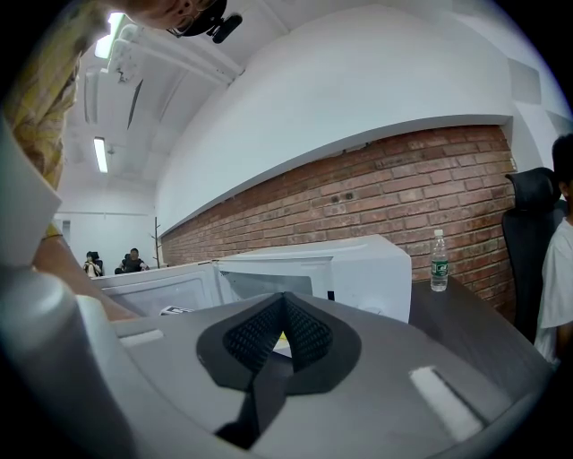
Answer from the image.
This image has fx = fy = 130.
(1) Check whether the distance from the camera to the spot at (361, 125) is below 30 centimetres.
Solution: No.
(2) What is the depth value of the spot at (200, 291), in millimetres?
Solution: 306 millimetres.
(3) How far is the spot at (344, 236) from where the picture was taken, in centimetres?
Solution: 62.3 centimetres.
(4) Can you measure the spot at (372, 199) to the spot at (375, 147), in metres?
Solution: 0.260 metres.
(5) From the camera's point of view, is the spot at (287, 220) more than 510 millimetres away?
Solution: Yes.
